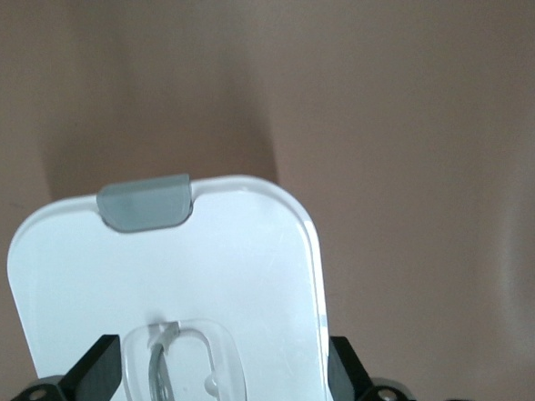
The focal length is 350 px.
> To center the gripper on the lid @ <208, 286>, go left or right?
left
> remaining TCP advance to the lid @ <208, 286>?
around 4.0 inches
